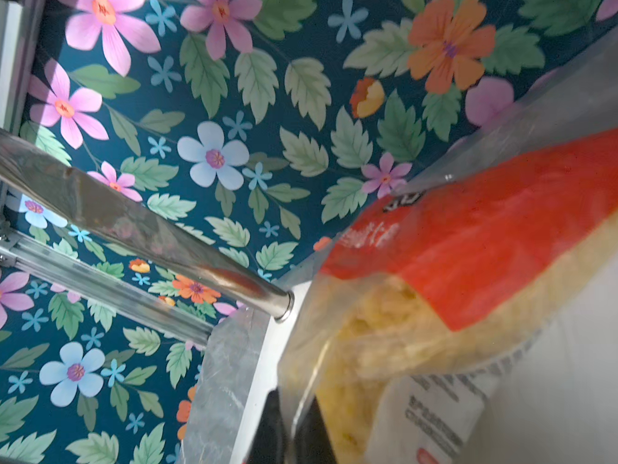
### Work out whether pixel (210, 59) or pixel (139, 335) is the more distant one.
pixel (139, 335)

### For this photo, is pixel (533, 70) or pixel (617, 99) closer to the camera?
pixel (617, 99)

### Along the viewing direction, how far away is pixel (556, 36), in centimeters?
about 28.3cm

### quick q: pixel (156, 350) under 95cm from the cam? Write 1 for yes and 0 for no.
1

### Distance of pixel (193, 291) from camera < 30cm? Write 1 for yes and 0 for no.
0

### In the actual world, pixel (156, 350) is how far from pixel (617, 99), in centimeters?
about 68.8cm

